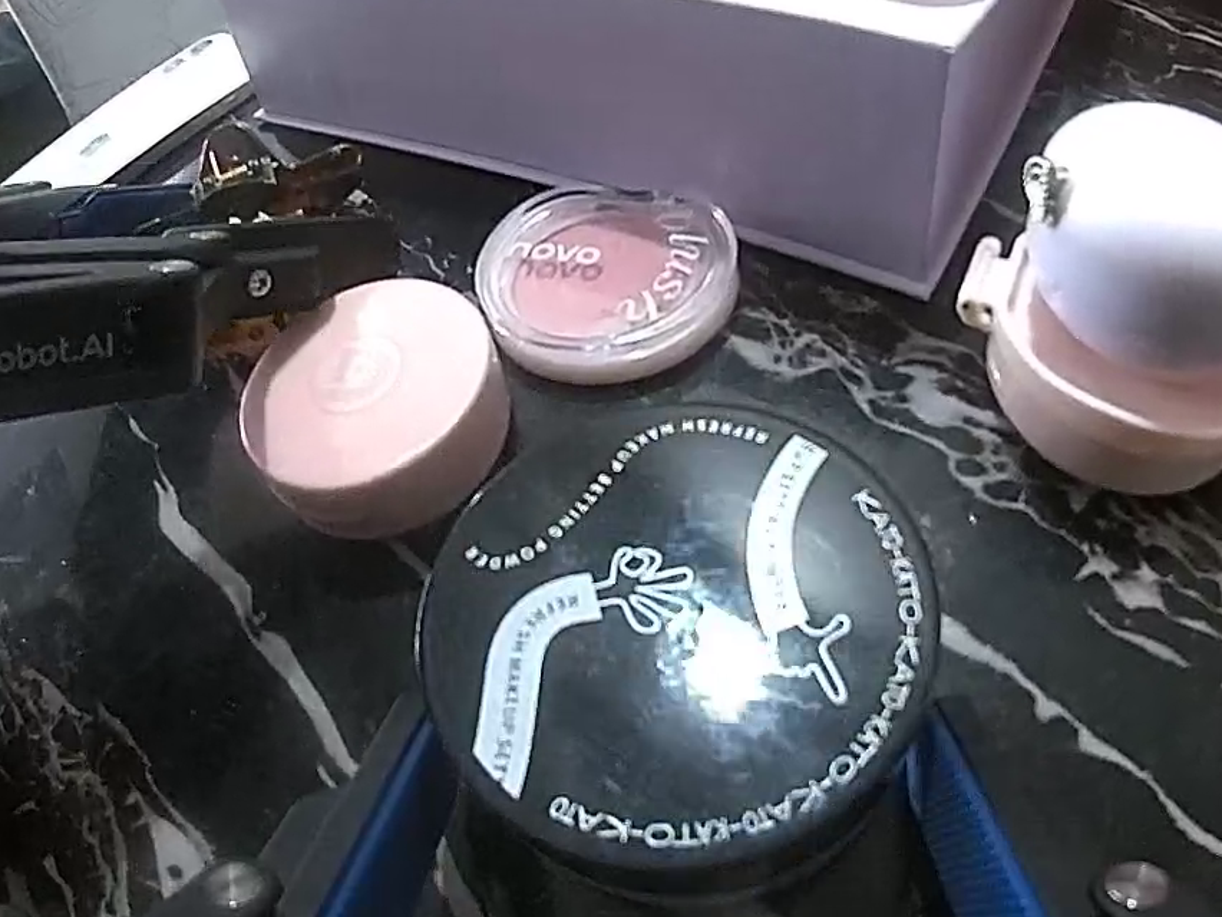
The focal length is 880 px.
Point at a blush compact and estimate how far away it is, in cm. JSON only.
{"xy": [597, 283], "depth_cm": 17.9}
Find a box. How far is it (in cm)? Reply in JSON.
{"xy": [684, 56], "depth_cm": 16.3}
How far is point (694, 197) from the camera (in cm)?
19.2
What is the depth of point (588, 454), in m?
0.124
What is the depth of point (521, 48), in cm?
18.1
